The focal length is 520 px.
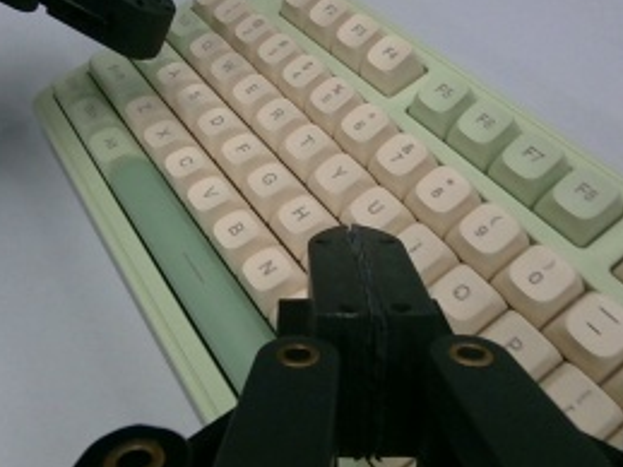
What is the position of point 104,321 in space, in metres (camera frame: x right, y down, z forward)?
(-0.076, 0.032, 0.190)

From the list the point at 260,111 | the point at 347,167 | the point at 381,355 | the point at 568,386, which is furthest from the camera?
the point at 260,111

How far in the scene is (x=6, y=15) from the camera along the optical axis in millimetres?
320

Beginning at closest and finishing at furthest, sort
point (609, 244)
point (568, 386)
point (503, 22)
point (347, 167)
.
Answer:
point (568, 386) → point (609, 244) → point (347, 167) → point (503, 22)

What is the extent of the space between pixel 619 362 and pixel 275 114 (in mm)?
134

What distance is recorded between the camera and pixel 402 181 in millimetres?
167

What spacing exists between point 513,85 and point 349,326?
189 millimetres

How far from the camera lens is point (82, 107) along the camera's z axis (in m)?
0.216

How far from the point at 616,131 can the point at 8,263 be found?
0.249 metres

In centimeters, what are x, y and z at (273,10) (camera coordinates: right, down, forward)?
(-1.7, -10.0, 23.4)

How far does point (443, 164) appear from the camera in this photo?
168 millimetres

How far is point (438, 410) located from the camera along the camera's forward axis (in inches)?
2.52

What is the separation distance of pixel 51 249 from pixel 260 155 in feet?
0.324

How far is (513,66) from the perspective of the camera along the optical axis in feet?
0.766

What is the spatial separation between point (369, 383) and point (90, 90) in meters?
0.200

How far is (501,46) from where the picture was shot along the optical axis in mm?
242

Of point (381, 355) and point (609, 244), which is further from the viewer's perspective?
point (609, 244)

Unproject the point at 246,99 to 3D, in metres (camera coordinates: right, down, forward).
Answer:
(-0.025, -0.051, 0.201)

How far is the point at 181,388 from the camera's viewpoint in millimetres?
172

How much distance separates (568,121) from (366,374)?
17.9cm

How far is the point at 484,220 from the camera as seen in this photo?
0.497 ft

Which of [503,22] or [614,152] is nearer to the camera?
[614,152]
